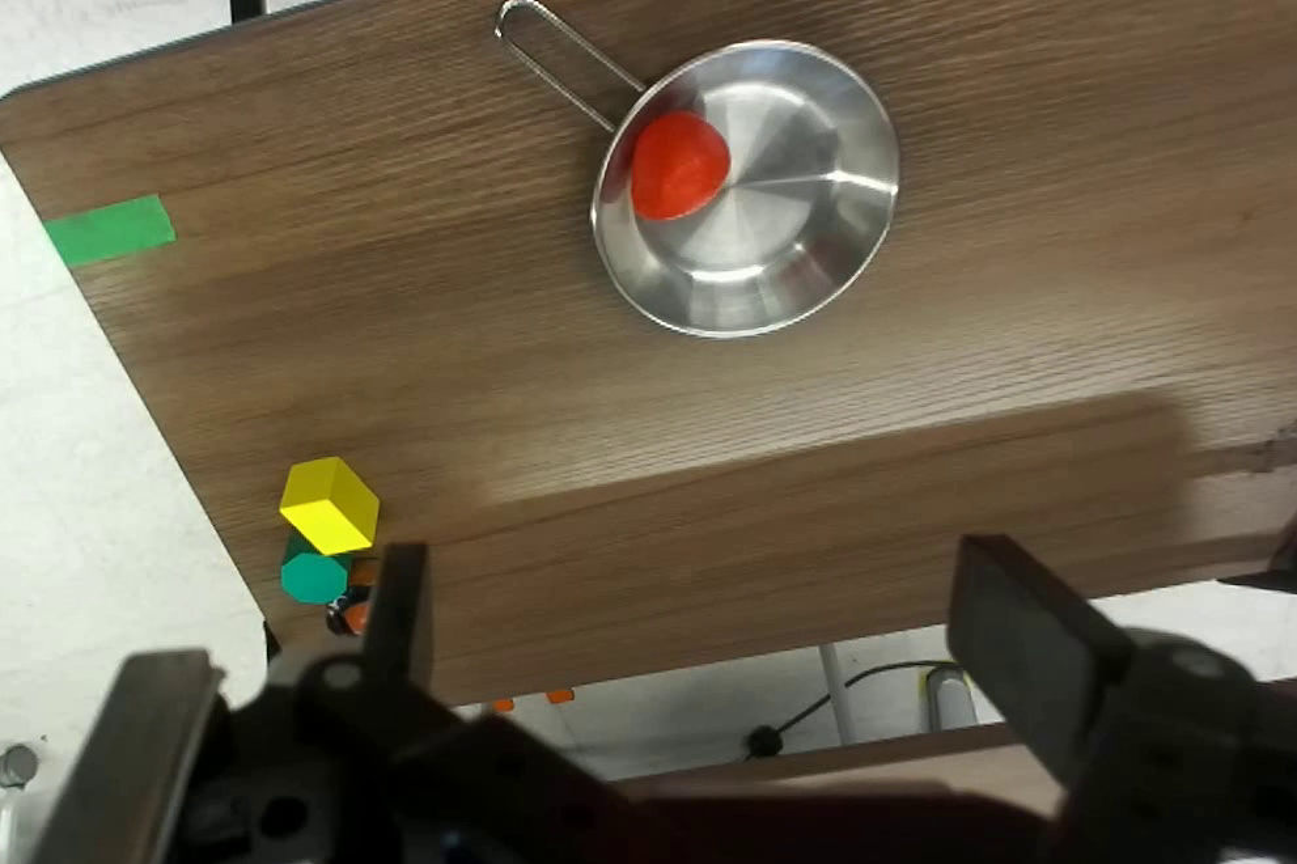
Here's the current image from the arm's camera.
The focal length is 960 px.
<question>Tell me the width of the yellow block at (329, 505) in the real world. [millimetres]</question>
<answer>roughly 43 mm</answer>
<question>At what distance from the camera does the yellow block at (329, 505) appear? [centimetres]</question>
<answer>Around 51.0 cm.</answer>
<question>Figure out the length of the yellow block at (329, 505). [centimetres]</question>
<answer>It comes to about 6.3 cm.</answer>
